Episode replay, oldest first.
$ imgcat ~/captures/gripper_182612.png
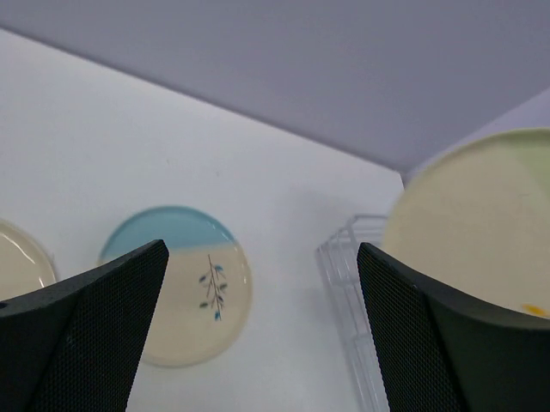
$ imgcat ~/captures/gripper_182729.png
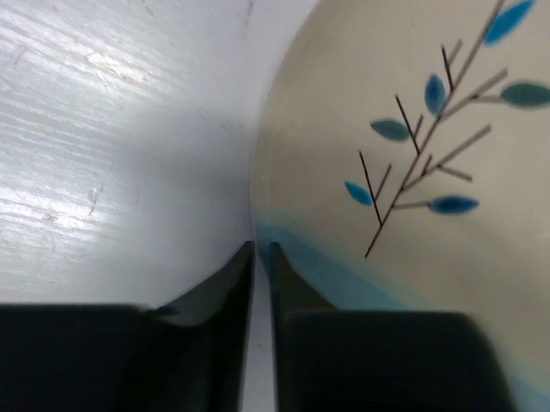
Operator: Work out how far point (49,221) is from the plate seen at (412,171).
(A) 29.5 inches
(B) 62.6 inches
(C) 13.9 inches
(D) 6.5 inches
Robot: D
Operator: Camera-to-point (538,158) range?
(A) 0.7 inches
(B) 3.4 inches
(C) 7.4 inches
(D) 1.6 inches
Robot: C
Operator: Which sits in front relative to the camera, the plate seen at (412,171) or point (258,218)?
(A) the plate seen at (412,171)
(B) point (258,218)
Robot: B
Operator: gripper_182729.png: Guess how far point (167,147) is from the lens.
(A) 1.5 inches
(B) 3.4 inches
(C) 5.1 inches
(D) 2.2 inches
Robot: C
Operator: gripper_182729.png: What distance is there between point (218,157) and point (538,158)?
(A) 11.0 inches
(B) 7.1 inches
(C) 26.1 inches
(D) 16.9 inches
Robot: B
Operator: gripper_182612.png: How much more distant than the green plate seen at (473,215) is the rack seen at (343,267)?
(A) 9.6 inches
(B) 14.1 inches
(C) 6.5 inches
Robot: B
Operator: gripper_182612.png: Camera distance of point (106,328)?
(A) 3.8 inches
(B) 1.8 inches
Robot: A
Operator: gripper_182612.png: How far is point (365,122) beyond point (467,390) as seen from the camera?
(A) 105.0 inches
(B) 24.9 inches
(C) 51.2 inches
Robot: B
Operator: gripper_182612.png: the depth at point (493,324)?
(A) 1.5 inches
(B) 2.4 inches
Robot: B
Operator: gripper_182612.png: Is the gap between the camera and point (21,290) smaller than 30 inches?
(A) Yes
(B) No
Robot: A
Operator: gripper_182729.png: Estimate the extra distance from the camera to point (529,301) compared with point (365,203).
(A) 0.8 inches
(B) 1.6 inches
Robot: B
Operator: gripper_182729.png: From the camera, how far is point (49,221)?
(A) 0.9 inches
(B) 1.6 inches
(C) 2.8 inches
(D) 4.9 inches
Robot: D
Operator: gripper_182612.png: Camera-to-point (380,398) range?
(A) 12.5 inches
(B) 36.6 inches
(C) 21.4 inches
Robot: C
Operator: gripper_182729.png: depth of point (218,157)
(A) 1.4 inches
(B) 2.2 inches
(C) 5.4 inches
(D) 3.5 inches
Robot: C
